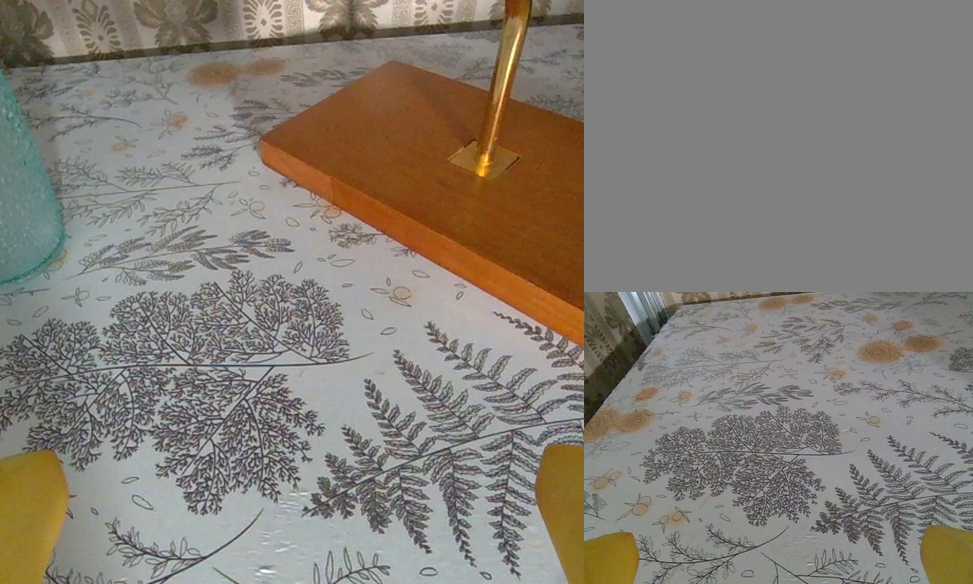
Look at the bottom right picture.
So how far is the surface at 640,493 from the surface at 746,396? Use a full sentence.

Going straight from the surface at 640,493 to the surface at 746,396 covers 122 millimetres.

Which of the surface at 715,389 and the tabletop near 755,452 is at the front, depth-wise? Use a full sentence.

Depth-wise, of the surface at 715,389 and the tabletop near 755,452, the nearer is the tabletop near 755,452.

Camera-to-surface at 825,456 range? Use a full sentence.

The surface at 825,456 lies at roughly 205 millimetres from the camera.

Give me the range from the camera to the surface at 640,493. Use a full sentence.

The distance from the camera to the surface at 640,493 is 207 millimetres.

